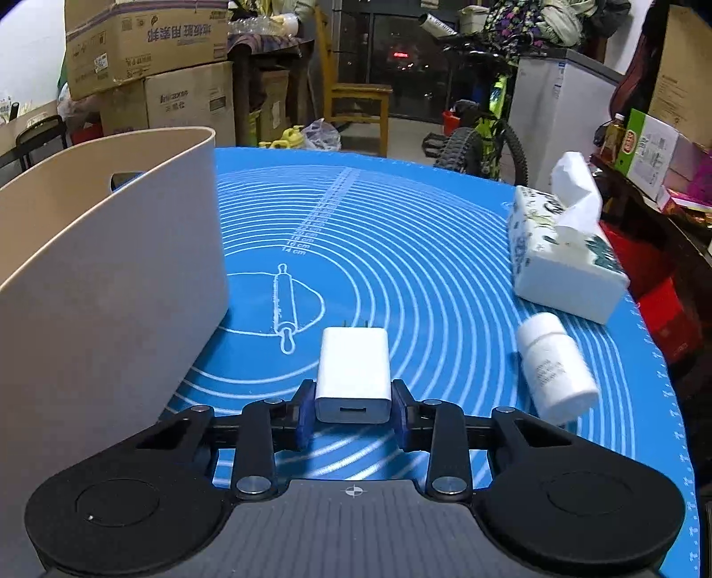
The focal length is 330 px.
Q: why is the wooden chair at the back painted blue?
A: It isn't blue, it's a yellowish-brown wood color.
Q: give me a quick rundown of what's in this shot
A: A black gripper is closed around a white charger over a blue mat printed with white circles, with a white bottle, a tissue box and a large beige curved-sided container nearby, and cardboard boxes, a chair and a bike in the background.
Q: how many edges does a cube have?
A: A cube has 12 edges.
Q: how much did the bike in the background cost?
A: Can't tell, the photo doesn't show its price.
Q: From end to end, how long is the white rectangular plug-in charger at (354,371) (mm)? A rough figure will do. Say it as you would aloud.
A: Forty-three millimetres
